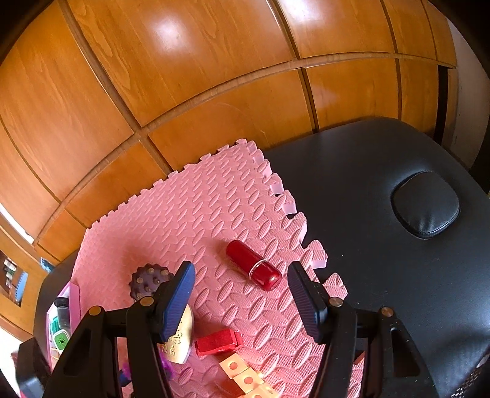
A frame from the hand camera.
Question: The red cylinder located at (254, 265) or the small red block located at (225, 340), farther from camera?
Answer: The red cylinder

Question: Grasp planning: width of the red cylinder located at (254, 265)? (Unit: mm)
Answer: 24 mm

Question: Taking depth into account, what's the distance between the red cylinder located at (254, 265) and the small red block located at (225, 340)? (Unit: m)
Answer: 0.078 m

